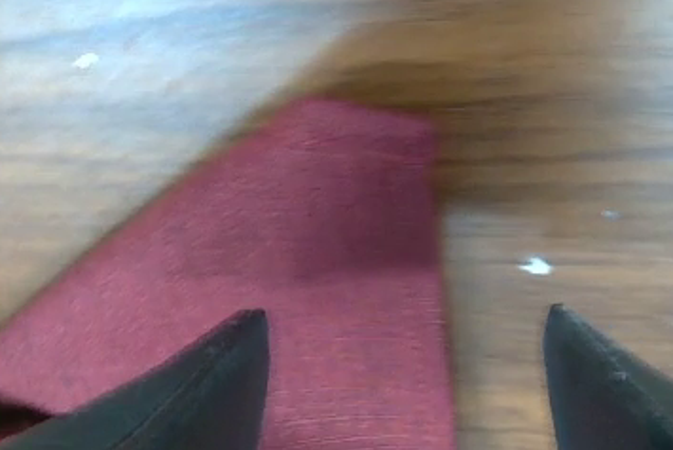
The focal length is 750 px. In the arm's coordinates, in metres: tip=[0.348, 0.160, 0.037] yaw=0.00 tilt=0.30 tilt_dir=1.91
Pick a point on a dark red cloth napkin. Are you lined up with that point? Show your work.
Dark red cloth napkin: at (306, 223)
Going straight down, the gripper lands at: (415, 257)
Offset right in the image ≈ -0.025 m
Offset up in the image ≈ 0.007 m
Image right, in the arm's axes = (cos(yaw), sin(yaw)) = (cos(0.00), sin(0.00)) = (1.000, 0.000)
Image up, in the arm's axes = (-sin(yaw), cos(yaw)) = (0.000, 1.000)
Move = offset right × image right + offset up × image up = -0.025 × (1.000, 0.000) + 0.007 × (0.000, 1.000) = (-0.025, 0.007) m
Goal = tip + move = (0.348, 0.160) + (-0.025, 0.007) = (0.323, 0.167) m
Length of the move = √((-0.025)² + 0.007²) = 0.026 m
Lined up (within 0.02 m)? 0.026 ≥ 0.02, so no
